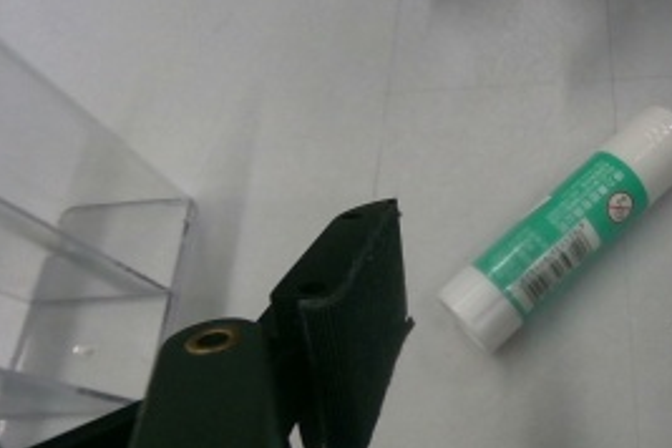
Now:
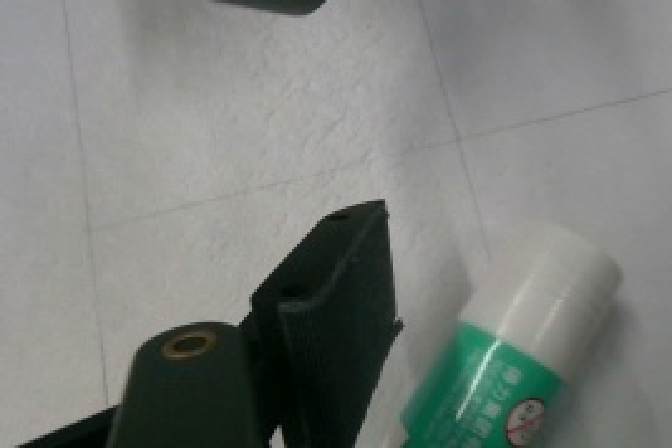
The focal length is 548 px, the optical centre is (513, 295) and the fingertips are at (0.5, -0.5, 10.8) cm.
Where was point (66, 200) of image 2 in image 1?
[379, 76]
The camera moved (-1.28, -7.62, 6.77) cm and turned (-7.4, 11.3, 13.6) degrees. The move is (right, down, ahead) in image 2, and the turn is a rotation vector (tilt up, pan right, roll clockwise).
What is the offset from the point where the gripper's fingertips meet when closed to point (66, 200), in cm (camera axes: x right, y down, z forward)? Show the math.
Match in image 1: (379, 76)
Lens distortion: small
Without the rotation = (379, 76) rotated by (7.4, -11.3, -13.6) degrees = (179, 25)
Shift in y = 25 − 200 = -175 px
Pixels from centre = 25 − 295 = -270 px
Depth = (focal length × move down − pixels from centre × move ahead) ÷ shift = (548 × (-7.62) − (-270) × 6.77) ÷ (-175) = (-4175.76 − (-1827.9)) ÷ (-175) = -2347.86 ÷ (-175) = 13.4 cm
Right of the camera ≈ -11.1 cm
Down from the camera ≈ -2.3 cm
From the fingertips = (right, down, depth) − fingertips = (-11.1, -2.3, 13.4) − (0.5, -0.5, 10.8) = (-11.6, -1.8, 2.6) cm
Between the fingers? no
